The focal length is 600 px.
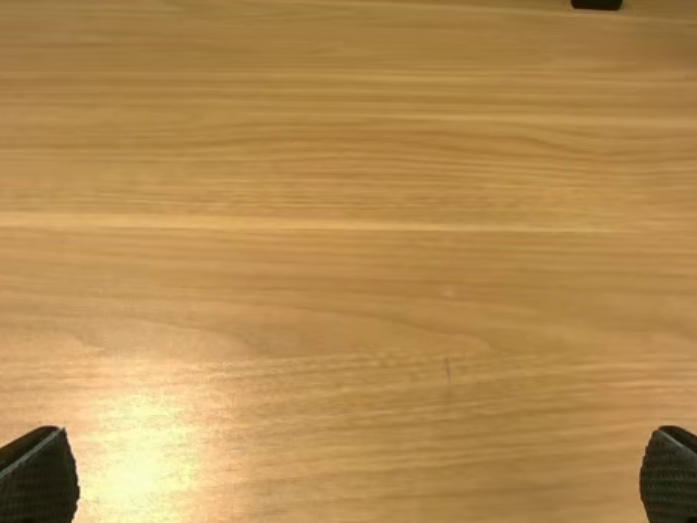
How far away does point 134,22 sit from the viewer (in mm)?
457

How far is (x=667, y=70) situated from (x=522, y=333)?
0.323 meters

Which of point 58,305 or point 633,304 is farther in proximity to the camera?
point 633,304

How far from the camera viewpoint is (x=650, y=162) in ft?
1.228

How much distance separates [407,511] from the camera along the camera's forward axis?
0.207 metres

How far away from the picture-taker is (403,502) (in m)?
0.210

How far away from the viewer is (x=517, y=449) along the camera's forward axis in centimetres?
22.7

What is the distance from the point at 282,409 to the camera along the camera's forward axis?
232mm

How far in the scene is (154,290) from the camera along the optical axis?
0.270 metres

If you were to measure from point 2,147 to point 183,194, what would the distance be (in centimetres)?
11.3

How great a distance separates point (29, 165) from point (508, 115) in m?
0.296

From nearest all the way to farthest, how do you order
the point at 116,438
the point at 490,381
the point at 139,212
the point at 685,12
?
1. the point at 116,438
2. the point at 490,381
3. the point at 139,212
4. the point at 685,12

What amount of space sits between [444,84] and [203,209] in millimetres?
208

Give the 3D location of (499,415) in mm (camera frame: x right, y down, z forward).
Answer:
(60, 61, 238)

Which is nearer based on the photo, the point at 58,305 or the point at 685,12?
the point at 58,305

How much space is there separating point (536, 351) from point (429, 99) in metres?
0.210

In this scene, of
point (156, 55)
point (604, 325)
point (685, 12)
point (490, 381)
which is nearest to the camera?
point (490, 381)

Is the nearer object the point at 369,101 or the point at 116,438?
the point at 116,438

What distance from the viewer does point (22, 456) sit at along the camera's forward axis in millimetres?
73

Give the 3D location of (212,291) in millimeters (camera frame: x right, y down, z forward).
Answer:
(-61, 14, 271)

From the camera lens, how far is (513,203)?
334 mm

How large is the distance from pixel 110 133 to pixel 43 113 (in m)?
0.048

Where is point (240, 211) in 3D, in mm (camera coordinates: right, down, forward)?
(-56, -26, 312)
